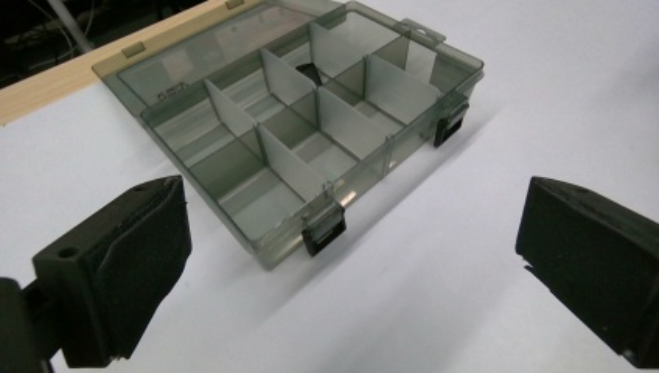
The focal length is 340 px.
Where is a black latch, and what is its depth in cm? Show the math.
Position in the image: (325, 224)
Edge pixels: (305, 241), (342, 210)
Span in pixels = sqrt((342 - 305)**2 + (241 - 210)**2) = 48 px
Real span ~ 2.6 cm
Distance from the camera = focal length * real span / span in pixels = 340 * 2.6 / 48 = 18.4 cm
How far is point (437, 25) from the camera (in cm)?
33.0
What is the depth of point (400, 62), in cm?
26.9
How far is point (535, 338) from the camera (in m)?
0.166
